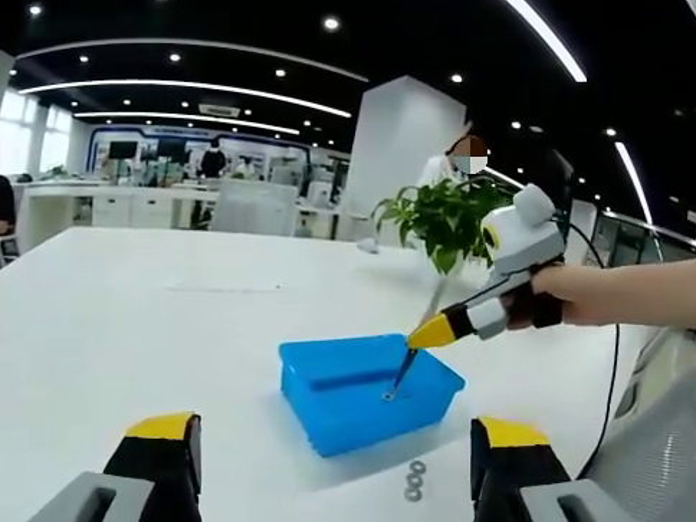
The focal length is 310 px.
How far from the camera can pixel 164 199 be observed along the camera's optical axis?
218.0 centimetres

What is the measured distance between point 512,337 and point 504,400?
10.94 inches

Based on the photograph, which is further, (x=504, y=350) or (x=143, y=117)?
(x=143, y=117)

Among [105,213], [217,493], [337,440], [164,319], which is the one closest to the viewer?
[217,493]

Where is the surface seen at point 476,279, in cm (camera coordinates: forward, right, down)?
(108.3, 49.0, 6.8)

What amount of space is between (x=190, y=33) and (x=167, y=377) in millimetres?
3861

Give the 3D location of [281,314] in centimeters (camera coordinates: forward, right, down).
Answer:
(50.2, -11.3, 9.0)

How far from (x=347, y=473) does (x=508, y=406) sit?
25.0cm

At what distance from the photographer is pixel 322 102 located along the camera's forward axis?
14.857 ft

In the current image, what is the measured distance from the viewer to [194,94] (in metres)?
4.128

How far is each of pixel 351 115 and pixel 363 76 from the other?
1.443m

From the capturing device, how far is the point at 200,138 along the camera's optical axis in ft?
14.495

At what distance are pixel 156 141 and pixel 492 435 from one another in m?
5.741

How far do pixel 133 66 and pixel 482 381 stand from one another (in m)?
5.180

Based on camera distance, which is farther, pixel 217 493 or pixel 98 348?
pixel 98 348

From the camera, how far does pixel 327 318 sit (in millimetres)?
522

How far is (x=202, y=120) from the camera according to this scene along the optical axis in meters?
4.330

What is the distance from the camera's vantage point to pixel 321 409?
221mm

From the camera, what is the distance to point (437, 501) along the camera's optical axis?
0.612 ft

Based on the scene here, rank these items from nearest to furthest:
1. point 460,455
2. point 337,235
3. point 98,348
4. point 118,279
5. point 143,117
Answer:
point 460,455, point 98,348, point 118,279, point 337,235, point 143,117

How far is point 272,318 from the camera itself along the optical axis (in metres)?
0.481

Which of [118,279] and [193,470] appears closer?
[193,470]

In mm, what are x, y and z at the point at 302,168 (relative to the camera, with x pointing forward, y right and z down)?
(4822, -738, -1523)
